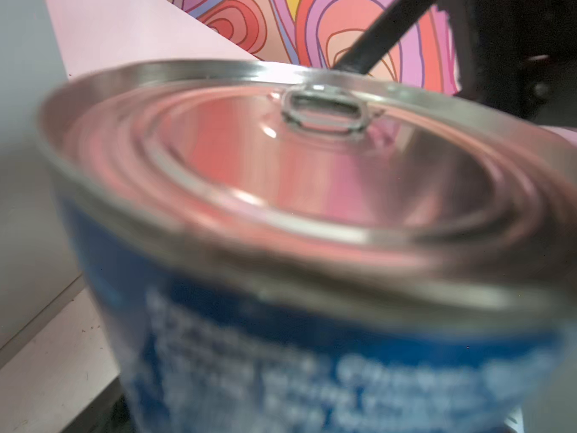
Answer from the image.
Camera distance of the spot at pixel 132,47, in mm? Along the camera's viewing axis, the spot at pixel 132,47 is 432 millimeters out.
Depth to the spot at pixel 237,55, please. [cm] The distance from the camera to the spot at pixel 237,55 is 51.3 centimeters.
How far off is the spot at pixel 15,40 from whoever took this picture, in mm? From the viewpoint of this photo, the spot at pixel 15,40 is 103 millimeters away.
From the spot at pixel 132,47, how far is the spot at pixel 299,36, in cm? In the real scene, the spot at pixel 132,47 and the spot at pixel 299,36 are separated by 29.7 centimeters, point to point.
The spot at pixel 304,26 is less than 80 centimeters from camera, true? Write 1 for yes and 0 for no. 1
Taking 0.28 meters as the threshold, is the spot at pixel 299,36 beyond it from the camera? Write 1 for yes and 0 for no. 1
